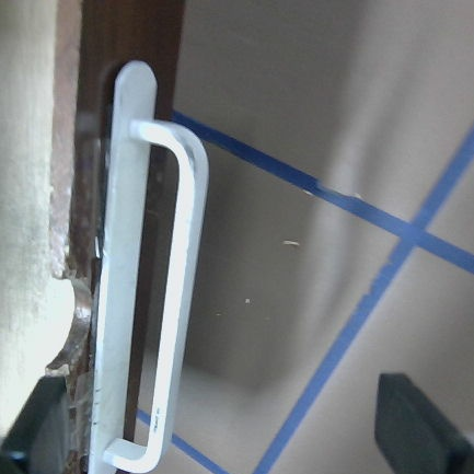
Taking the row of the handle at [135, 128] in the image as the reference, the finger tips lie below it.
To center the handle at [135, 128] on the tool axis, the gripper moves 0.031 m to the left and 0.080 m up.
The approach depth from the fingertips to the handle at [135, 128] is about 0.050 m.
